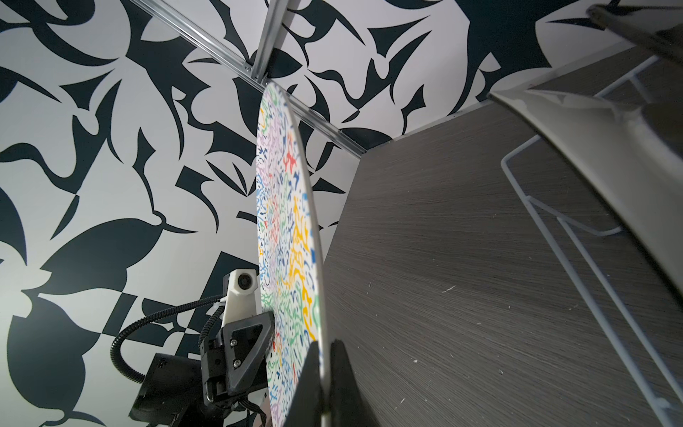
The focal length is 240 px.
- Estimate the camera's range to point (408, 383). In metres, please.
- 0.366 metres
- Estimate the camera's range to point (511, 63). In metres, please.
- 0.406 metres
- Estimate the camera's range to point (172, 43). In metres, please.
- 0.627 metres
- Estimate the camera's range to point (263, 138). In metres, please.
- 0.180 metres
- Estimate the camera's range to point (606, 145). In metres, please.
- 0.108 metres
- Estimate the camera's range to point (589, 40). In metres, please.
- 0.336 metres
